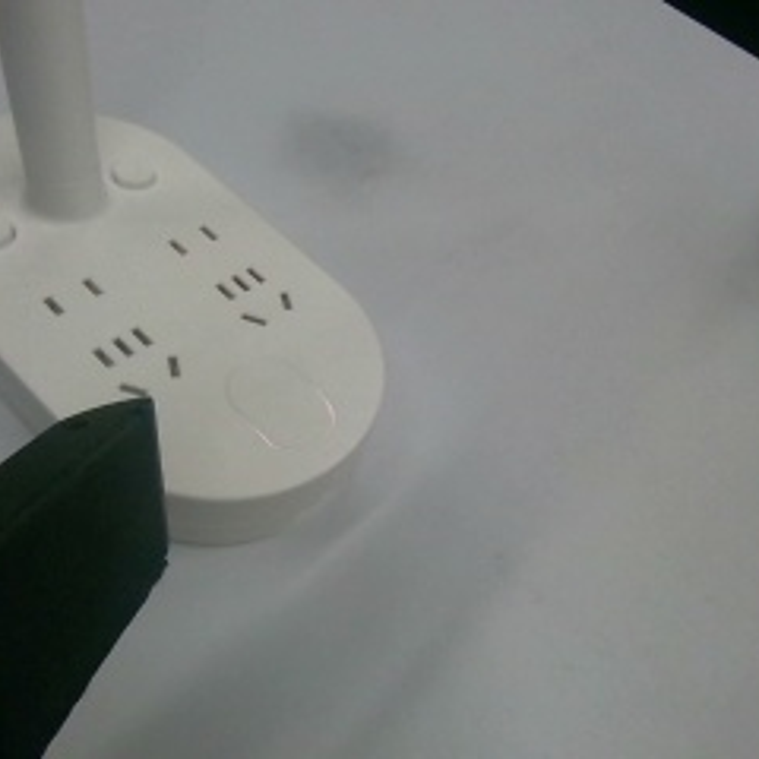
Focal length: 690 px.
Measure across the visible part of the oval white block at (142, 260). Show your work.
Physical size ≈ 10.1 cm
Edge pixels: (3, 388), (223, 187)
Size in the image = √((223 - 3)² + (388 - 187)²) = 298 px
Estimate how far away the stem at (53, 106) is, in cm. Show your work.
Physical size ≈ 2.1 cm
Edge pixels: (15, 112), (93, 101)
Size in the image = √((93 - 15)² + (112 - 101)²) = 79 px
Distance = focal length · physical size / size in the image = 690 · 2.1 / 79 = 18.3 cm
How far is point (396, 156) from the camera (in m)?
0.34
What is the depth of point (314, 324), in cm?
22.5
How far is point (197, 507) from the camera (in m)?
0.18
